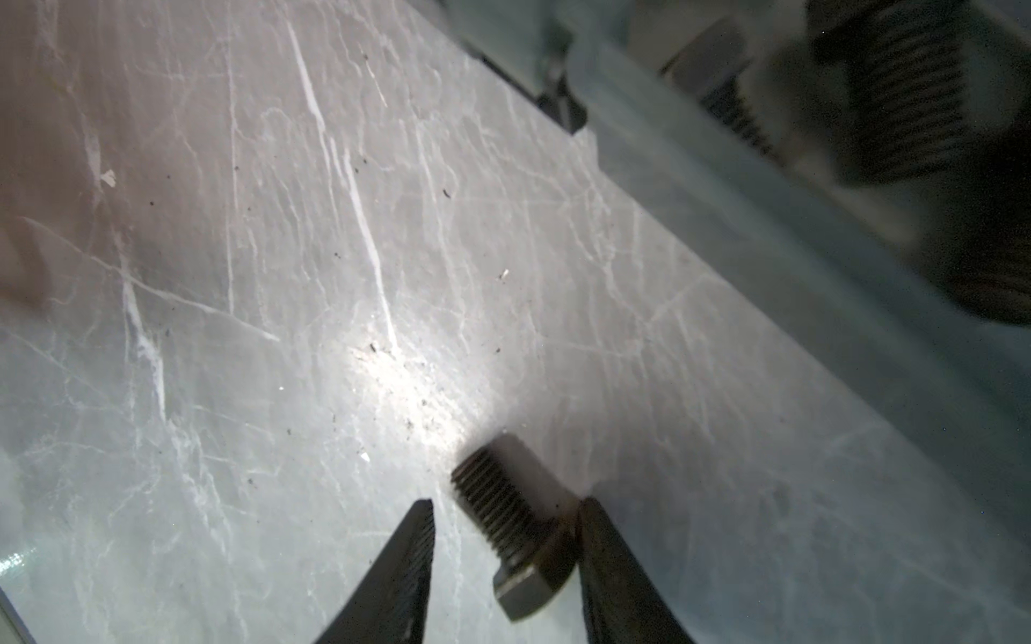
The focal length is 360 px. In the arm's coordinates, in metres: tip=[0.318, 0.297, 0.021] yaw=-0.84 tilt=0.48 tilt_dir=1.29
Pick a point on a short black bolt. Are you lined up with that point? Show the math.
Short black bolt: at (535, 546)
Spot straight below the gripper: (499, 518)
Gap right in the picture ≈ 0.009 m
Gap up in the picture ≈ -0.004 m
Picture right, in the arm's axes = (cos(yaw), sin(yaw)) = (cos(-0.84), sin(-0.84)) = (0.667, -0.745)
Picture up, in the arm's axes = (-sin(yaw), cos(yaw)) = (0.745, 0.667)
Move = gap right × picture right + gap up × picture up = 0.009 × (0.667, -0.745) + (-0.004) × (0.745, 0.667) = (0.003, -0.009) m
Target = tip + move = (0.318, 0.297) + (0.003, -0.009) = (0.321, 0.288) m
Distance to move = √(0.003² + (-0.009)²) = 0.009 m
Lined up (within 0.02 m)? 0.009 < 0.02, so yes
